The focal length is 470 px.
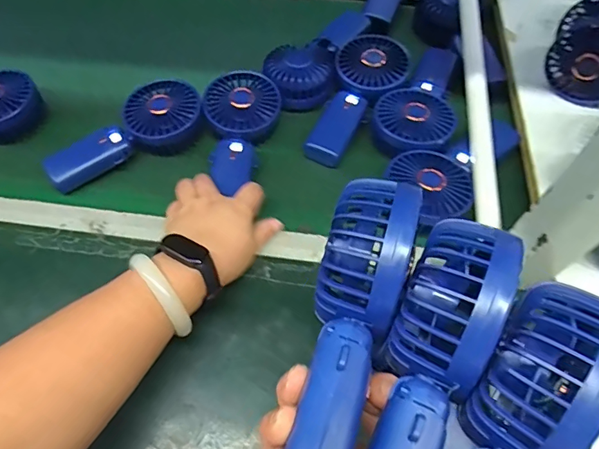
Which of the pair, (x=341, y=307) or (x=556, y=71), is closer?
(x=341, y=307)

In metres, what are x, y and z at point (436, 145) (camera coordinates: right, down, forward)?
(0.143, -0.084, 0.507)

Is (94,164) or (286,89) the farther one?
(286,89)

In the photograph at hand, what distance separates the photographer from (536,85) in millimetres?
566

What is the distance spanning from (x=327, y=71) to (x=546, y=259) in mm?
310

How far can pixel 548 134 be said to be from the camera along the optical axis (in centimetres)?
52.1

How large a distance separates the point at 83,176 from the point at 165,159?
94 mm

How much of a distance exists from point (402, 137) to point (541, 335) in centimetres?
33.5

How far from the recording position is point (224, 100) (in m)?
0.522

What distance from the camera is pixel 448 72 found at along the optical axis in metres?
0.579

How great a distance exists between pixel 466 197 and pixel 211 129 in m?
0.286

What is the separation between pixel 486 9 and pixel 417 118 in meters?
0.246

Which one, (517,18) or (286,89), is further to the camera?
(517,18)

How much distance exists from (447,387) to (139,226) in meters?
0.357

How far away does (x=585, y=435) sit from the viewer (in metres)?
0.188

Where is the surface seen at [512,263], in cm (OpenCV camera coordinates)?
(9.4, 1.7, 21.5)

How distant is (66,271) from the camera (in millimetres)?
445

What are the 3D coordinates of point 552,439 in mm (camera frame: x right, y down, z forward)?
(98, 84, 191)

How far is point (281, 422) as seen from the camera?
201 millimetres

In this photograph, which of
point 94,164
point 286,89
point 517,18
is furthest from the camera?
point 517,18

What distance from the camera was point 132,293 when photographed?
0.338 metres

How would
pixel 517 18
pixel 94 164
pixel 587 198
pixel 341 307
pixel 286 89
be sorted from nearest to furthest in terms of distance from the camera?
pixel 341 307, pixel 587 198, pixel 94 164, pixel 286 89, pixel 517 18

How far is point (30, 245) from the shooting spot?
17.56 inches
